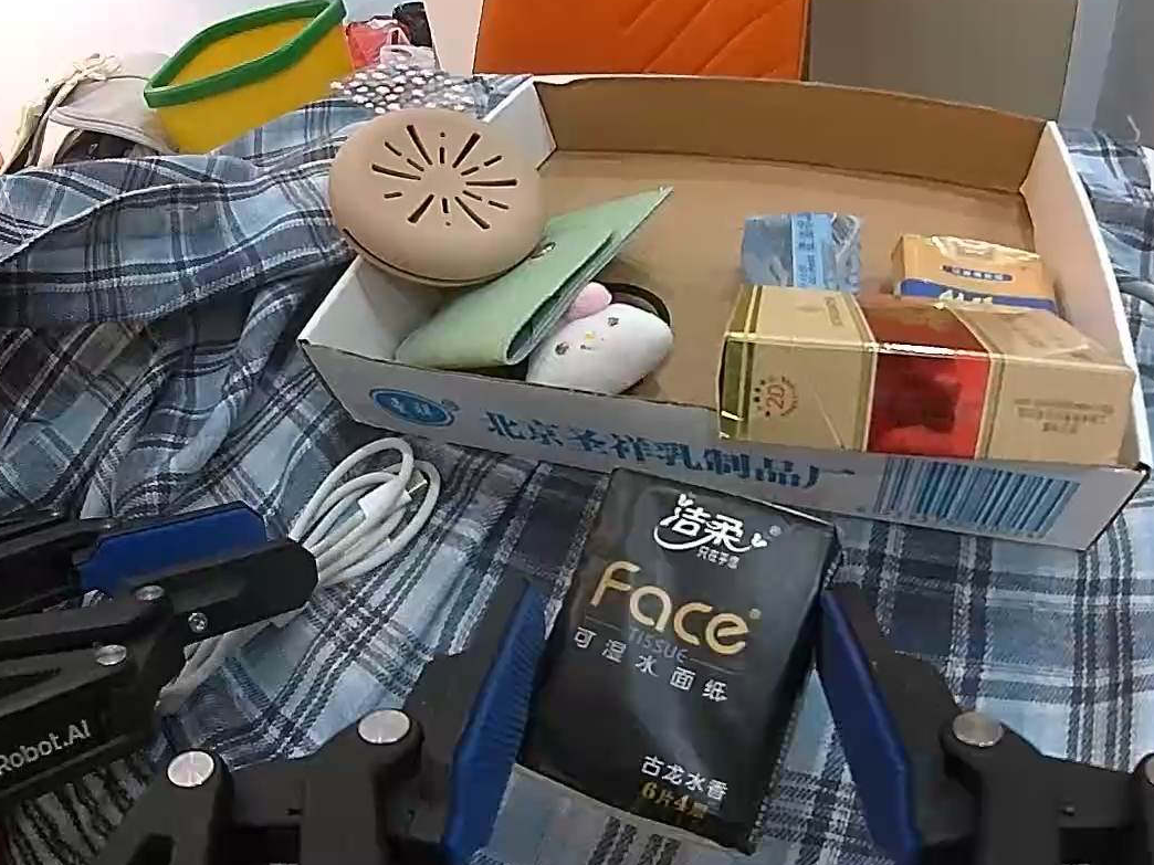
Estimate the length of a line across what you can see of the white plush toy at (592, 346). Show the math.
Physical span ≈ 3.4 cm
Edges: (552, 339), (665, 359)
Span in pixels = sqrt((665 - 552)^2 + (359 - 339)^2) = 115 px
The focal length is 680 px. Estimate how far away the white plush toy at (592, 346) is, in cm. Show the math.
Depth = focal length * physical span / span in pixels = 680 * 3.4 / 115 = 20.1 cm
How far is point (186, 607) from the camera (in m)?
0.117
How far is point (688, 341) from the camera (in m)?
0.225
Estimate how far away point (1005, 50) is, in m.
0.798
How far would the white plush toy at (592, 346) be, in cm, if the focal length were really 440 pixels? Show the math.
Depth = focal length * physical span / span in pixels = 440 * 3.4 / 115 = 13.0 cm
